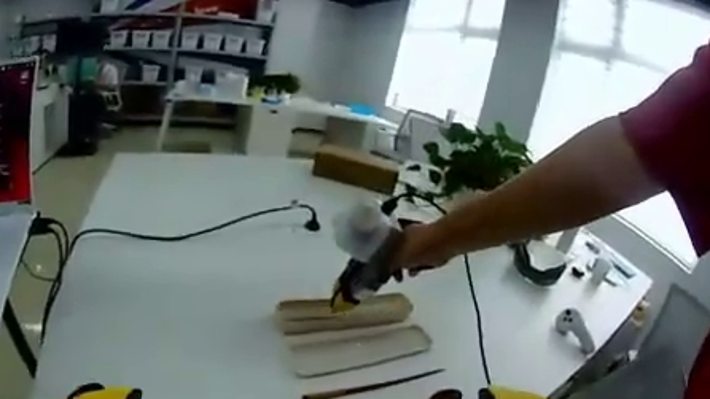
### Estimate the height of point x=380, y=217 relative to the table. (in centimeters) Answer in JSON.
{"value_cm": 20.9}

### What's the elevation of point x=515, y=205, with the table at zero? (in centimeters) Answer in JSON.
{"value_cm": 28.2}

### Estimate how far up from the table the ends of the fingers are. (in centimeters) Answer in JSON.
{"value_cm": 25.1}

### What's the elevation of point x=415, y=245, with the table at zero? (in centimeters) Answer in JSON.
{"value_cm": 18.1}

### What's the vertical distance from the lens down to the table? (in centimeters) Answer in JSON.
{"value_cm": 35.2}

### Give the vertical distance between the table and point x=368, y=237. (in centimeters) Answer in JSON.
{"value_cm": 18.3}

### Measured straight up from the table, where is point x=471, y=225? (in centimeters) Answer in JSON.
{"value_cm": 23.8}

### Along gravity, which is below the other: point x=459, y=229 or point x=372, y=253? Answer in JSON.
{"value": "point x=372, y=253"}

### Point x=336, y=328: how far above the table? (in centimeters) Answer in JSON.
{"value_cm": 0.0}

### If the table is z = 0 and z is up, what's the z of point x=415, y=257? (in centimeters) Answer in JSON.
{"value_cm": 16.7}

